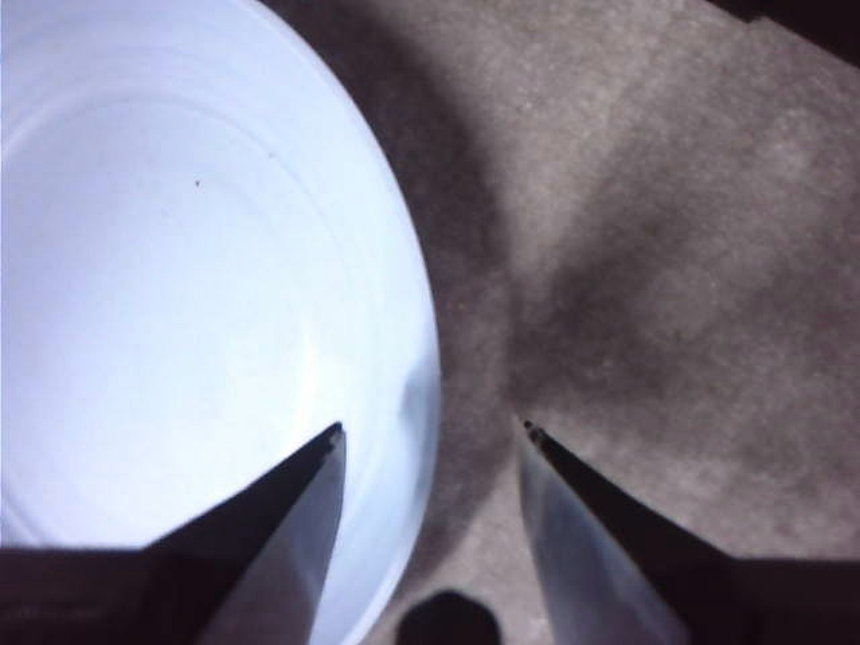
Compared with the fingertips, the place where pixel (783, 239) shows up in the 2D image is higher.
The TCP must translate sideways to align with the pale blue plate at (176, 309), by 7.5 centimeters left.
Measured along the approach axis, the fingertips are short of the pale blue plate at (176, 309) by 4.7 centimeters.
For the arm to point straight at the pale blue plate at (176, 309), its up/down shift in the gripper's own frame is 1.3 centimeters up.
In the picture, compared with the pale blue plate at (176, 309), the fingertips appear lower.
